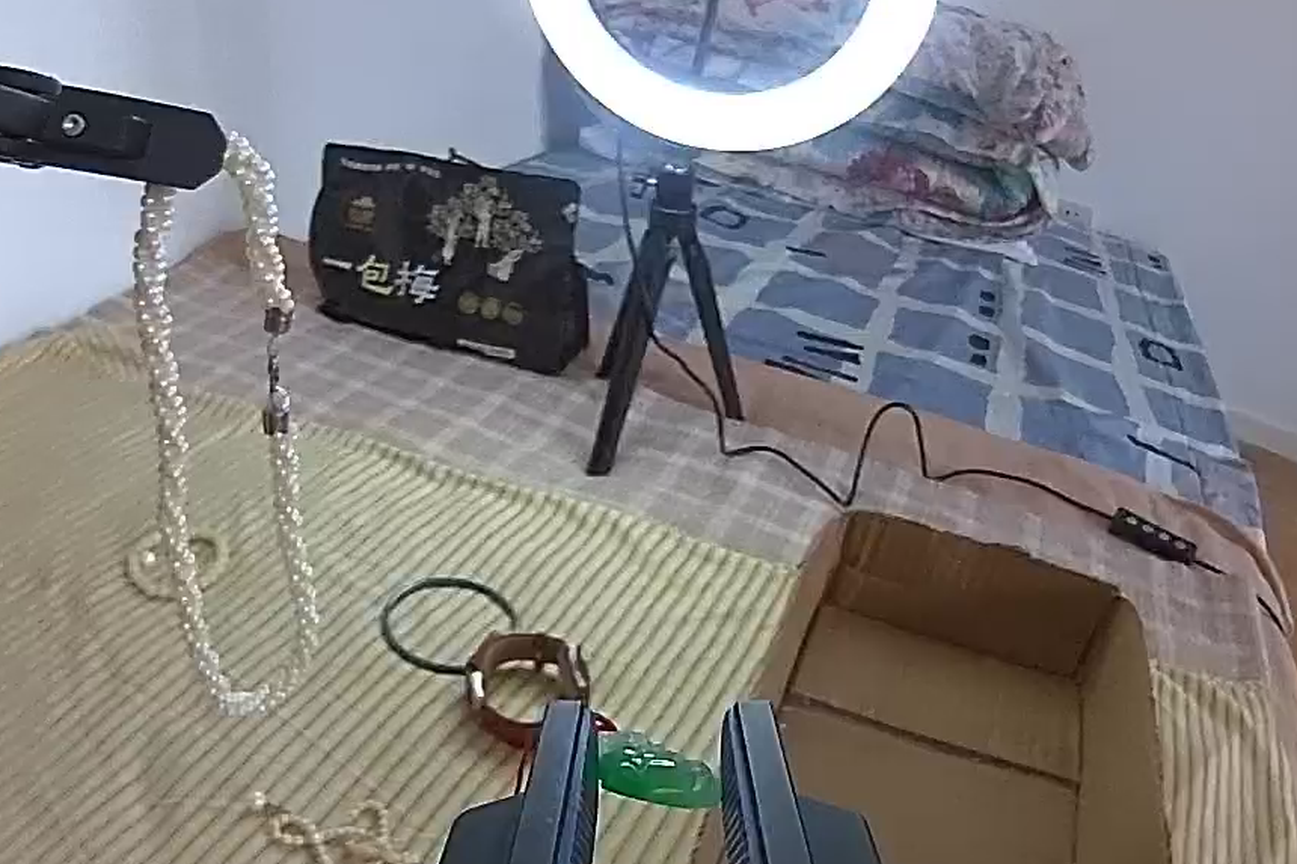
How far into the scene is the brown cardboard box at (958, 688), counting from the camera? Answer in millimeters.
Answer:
446
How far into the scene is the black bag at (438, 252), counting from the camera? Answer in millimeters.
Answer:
679
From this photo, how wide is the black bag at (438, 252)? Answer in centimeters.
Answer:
14.3
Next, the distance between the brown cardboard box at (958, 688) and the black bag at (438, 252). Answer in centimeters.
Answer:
48.5
